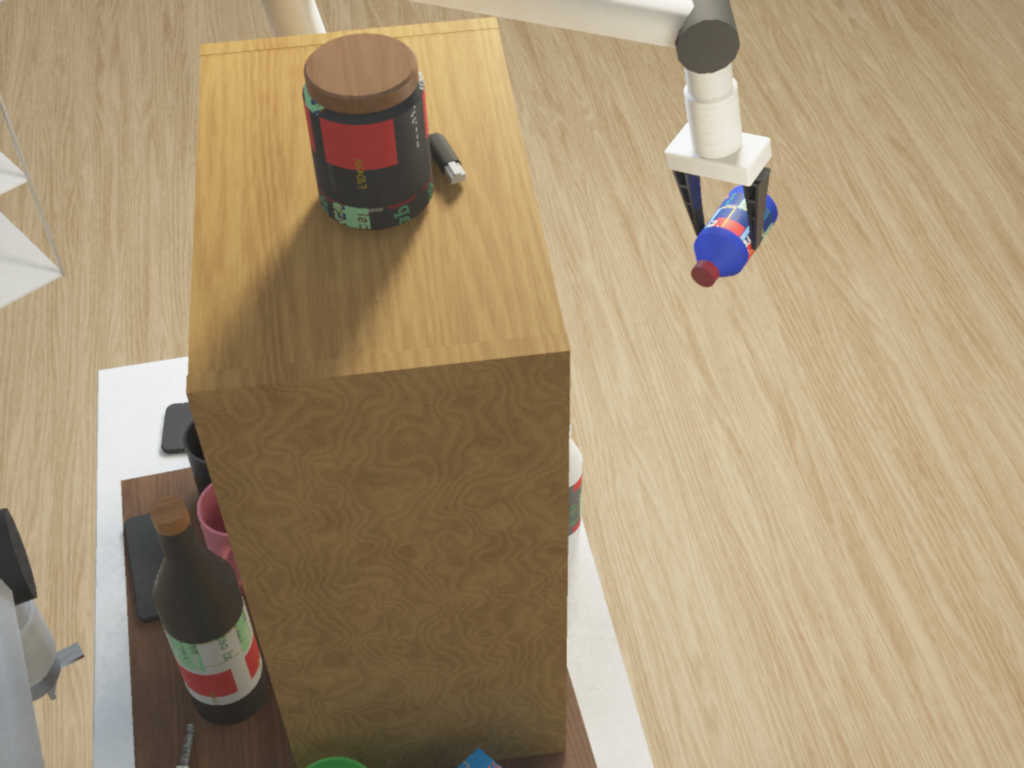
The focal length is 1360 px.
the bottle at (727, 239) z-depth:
1.54 m
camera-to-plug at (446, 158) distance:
1.03 m
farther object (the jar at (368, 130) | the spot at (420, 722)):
the spot at (420, 722)
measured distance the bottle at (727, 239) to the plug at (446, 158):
0.58 m
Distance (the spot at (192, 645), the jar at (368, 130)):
0.55 m
